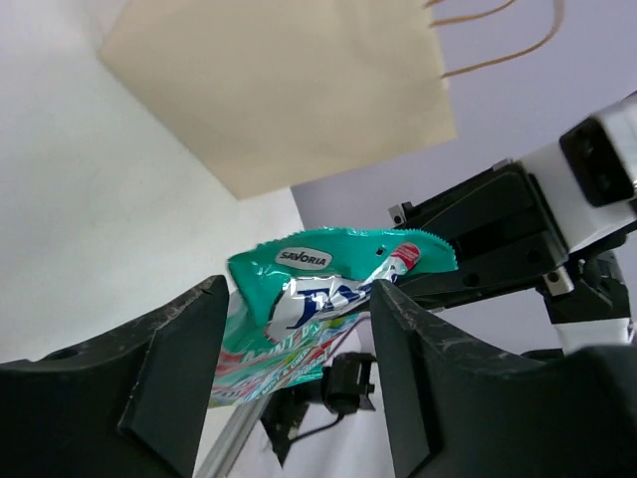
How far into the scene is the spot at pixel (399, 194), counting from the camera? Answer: 0.740 m.
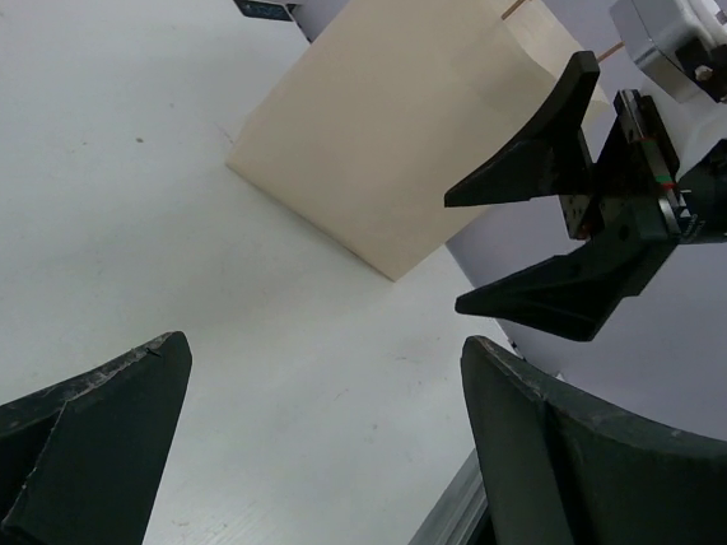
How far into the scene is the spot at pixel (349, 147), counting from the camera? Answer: 0.527 m.
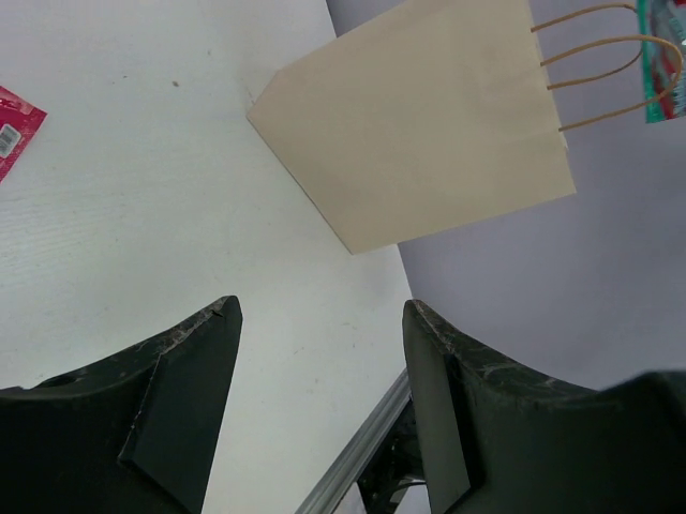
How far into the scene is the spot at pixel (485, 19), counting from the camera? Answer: 0.378 m.
